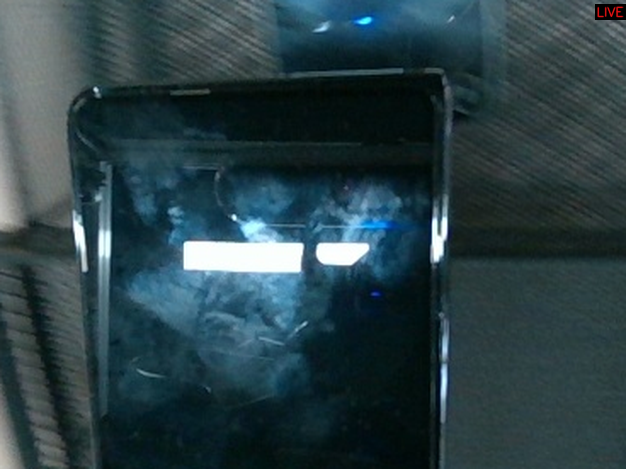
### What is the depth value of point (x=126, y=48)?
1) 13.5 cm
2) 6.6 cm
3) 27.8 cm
3)

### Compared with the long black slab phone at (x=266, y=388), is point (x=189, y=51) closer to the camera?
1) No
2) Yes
1)

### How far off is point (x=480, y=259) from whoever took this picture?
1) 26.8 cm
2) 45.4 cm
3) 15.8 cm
3)

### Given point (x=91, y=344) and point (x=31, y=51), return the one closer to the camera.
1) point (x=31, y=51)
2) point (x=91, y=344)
2)

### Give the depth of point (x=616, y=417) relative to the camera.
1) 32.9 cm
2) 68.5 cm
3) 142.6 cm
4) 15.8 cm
1)

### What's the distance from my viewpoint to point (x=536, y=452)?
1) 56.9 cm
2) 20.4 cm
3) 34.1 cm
3)

